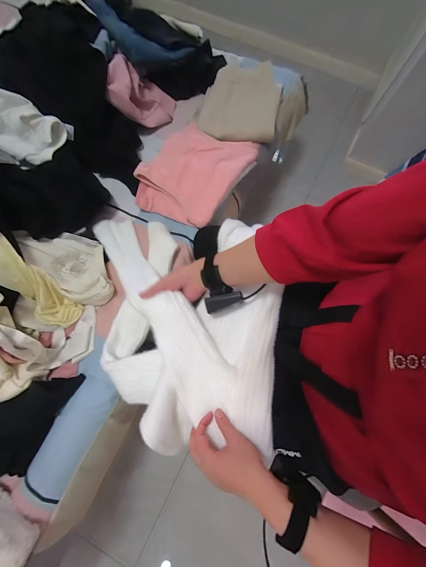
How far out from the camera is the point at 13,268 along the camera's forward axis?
19.22 inches

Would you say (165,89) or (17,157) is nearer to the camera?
(17,157)

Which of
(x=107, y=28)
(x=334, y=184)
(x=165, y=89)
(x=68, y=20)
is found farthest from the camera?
(x=334, y=184)

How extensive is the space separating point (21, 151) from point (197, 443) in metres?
0.783

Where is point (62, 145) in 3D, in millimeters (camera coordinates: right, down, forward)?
(-396, -363, 606)

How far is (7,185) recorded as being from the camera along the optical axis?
512 mm

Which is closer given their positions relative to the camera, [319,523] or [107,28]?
[319,523]

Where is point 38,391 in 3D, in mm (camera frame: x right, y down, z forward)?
(-361, 225, 479)

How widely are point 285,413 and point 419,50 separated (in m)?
1.275

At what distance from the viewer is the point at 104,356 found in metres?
0.483

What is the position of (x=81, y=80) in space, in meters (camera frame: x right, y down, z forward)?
(-0.345, -0.535, 0.606)

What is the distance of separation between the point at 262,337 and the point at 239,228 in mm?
261

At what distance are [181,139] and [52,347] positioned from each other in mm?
681

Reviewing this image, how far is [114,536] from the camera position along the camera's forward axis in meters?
0.767

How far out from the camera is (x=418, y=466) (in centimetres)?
18.0

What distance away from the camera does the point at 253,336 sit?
0.418m

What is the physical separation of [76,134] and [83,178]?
11.4 centimetres

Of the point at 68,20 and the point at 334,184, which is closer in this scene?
the point at 68,20

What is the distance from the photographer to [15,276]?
0.492m

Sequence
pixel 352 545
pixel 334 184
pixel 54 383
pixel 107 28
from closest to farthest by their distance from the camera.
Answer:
pixel 352 545, pixel 54 383, pixel 107 28, pixel 334 184

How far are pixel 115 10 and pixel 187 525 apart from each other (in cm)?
172.7

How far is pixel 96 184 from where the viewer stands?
67.4cm

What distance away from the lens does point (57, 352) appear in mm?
543
